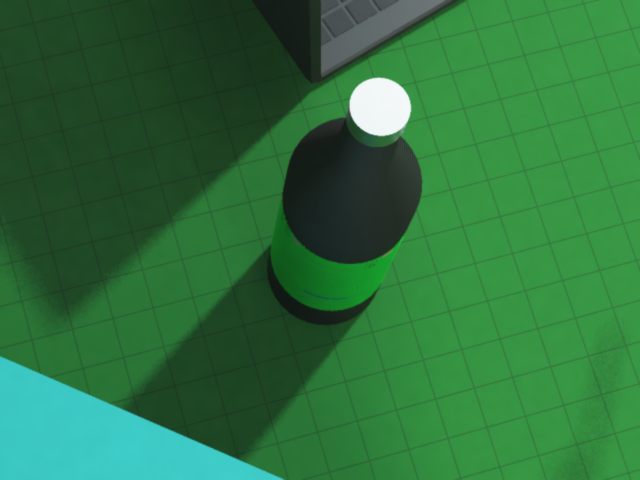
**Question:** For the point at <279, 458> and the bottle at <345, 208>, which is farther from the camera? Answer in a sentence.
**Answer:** The point at <279, 458>, it's more distant.

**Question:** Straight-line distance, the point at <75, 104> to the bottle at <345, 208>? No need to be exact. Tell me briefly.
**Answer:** 300 mm or so.

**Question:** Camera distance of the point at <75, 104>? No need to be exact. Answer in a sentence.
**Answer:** It's about 1114 mm away.

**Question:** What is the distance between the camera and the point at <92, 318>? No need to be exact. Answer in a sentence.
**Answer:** I'd say 1074 mm.

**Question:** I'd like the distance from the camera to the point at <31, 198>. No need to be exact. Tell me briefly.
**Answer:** 1093 mm, roughly.

